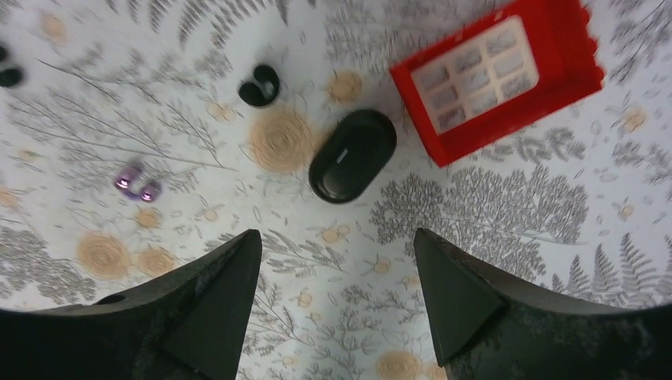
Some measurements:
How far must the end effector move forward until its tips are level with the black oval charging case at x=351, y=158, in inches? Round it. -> It's 3 in.
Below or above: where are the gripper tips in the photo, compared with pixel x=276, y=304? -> In the photo, the gripper tips are above pixel x=276, y=304.
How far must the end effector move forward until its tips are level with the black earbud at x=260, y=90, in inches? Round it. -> It's 4 in.
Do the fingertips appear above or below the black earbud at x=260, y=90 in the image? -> The fingertips appear below the black earbud at x=260, y=90 in the image.
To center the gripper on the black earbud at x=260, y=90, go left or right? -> I'd say left.
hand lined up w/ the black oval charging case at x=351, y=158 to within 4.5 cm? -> Yes
